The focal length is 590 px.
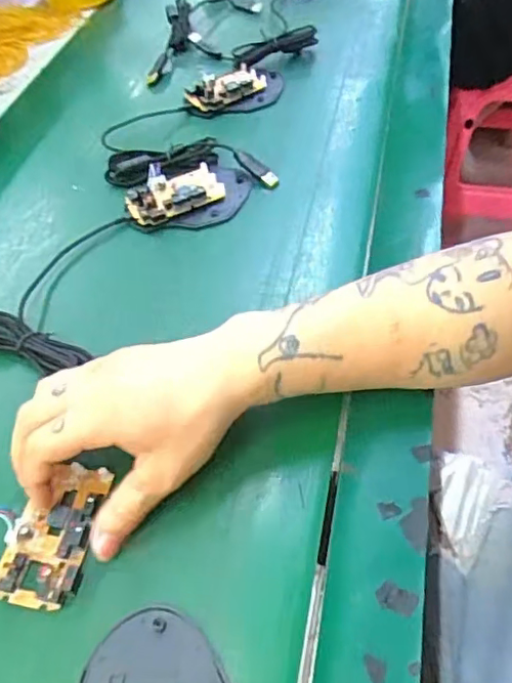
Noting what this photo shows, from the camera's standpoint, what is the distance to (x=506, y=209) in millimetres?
1452

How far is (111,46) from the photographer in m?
0.78

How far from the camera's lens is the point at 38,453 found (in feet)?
1.03

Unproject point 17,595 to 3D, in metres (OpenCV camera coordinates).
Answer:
(-0.126, 0.135, 0.317)

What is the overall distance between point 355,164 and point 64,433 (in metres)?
0.36

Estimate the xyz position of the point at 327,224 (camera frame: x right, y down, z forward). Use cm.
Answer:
(5.9, -9.7, 48.9)

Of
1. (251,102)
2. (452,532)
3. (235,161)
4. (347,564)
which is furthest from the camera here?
(251,102)

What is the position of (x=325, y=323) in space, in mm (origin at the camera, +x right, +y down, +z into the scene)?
(39, -11, 340)

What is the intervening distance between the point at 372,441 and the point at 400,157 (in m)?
0.30

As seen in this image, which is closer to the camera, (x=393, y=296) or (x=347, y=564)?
(x=347, y=564)

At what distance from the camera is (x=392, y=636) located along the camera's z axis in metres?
0.29

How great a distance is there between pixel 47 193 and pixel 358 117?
0.31 meters

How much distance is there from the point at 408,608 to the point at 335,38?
59.9 centimetres

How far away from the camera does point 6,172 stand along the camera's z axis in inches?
22.68

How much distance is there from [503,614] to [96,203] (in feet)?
1.52

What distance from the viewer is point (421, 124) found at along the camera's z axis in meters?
0.57

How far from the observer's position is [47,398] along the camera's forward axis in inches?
12.95

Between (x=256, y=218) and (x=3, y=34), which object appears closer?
(x=256, y=218)

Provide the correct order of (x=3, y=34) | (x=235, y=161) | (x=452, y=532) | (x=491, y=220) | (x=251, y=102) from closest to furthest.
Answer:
(x=452, y=532) < (x=235, y=161) < (x=251, y=102) < (x=3, y=34) < (x=491, y=220)

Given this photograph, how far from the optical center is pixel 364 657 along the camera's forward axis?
0.29 metres

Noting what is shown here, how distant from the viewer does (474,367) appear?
344mm

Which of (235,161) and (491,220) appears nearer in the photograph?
(235,161)

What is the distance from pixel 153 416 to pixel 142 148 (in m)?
0.32
